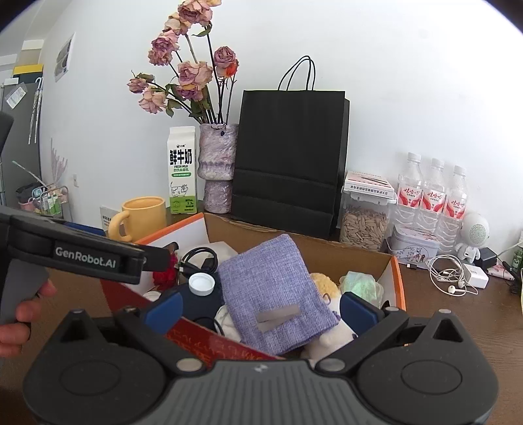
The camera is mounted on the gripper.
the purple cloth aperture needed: 4in
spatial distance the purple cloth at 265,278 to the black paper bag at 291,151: 14in
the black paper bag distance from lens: 20in
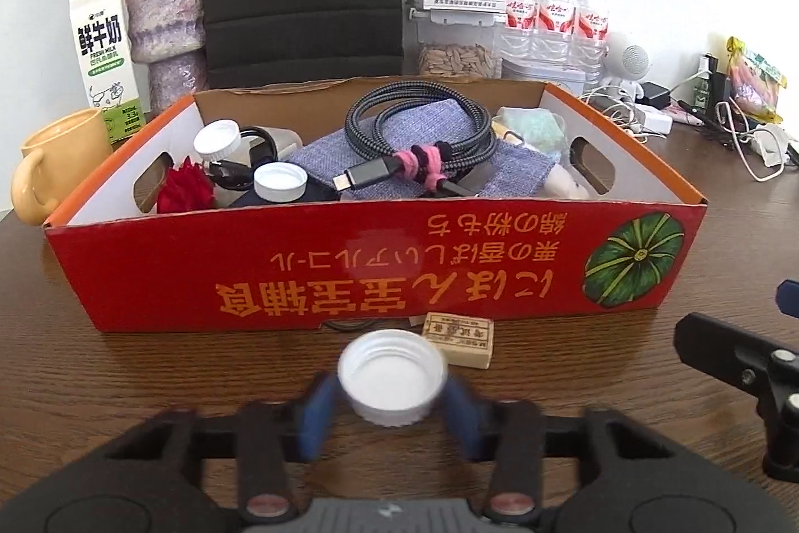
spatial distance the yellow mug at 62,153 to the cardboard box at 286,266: 12in
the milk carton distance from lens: 13in
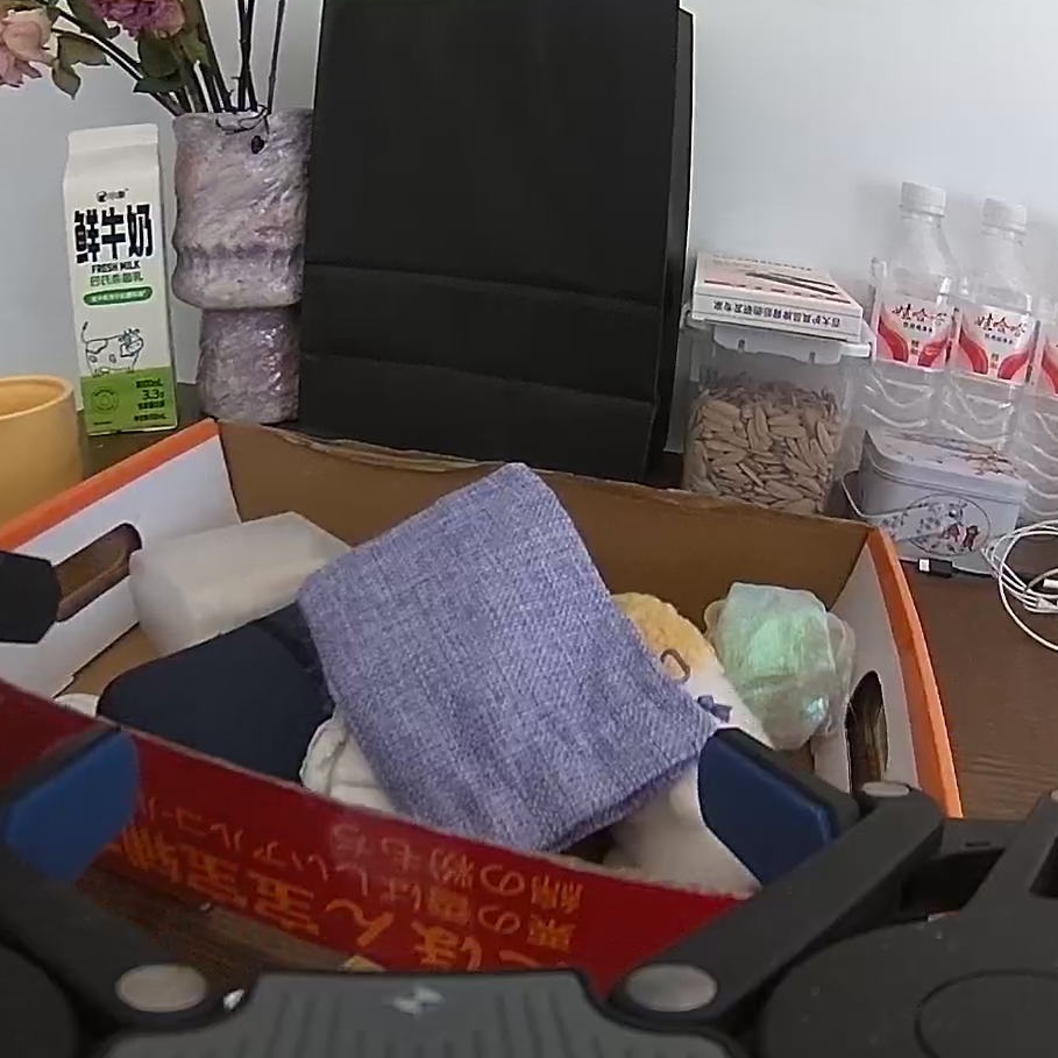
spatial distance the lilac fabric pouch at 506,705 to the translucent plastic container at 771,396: 13in
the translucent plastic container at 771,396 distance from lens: 20in
